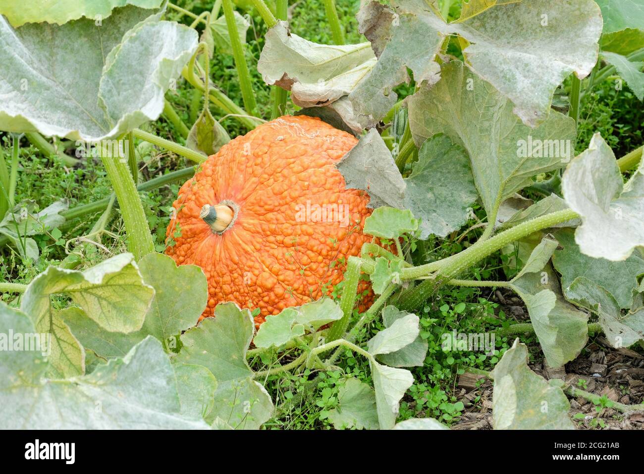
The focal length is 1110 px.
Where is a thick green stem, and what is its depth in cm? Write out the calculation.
Position in the image: (471, 258)
Edge pixels: (397, 303), (569, 209)
Size in the image = √((569 − 397)² + (303 − 209)²) = 196 px
Physical size ≈ 27.3 cm
Depth = focal length × physical size ÷ size in the image = 1110 × 27.3 ÷ 196 = 154.6 cm
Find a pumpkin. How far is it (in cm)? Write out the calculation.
Position in the image: (271, 216)
Edge pixels: (199, 319), (347, 133)
Size in the image = √((347 − 199)² + (319 − 133)²) = 238 px
Physical size ≈ 34.4 cm
Depth = focal length × physical size ÷ size in the image = 1110 × 34.4 ÷ 238 = 160.4 cm
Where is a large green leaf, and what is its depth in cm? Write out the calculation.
Position in the image: (490, 133)
Edge pixels: (420, 89), (550, 170)
Size in the image = √((550 − 420)² + (170 − 89)²) = 153 px
Physical size ≈ 21.7 cm
Depth = focal length × physical size ÷ size in the image = 1110 × 21.7 ÷ 153 = 157.4 cm
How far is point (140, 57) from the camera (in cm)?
143.4
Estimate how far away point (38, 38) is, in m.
1.56
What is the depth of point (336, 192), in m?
1.61
